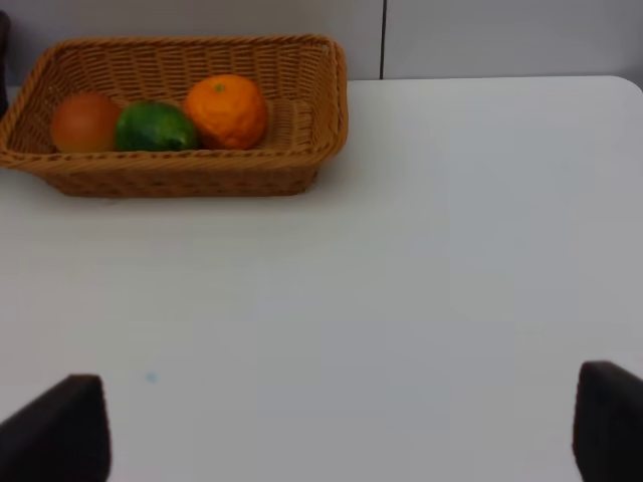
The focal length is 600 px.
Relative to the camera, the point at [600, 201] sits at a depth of 540 mm.
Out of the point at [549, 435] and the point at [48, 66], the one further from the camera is the point at [48, 66].
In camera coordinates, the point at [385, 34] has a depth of 648 mm.
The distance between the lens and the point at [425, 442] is 390 mm.
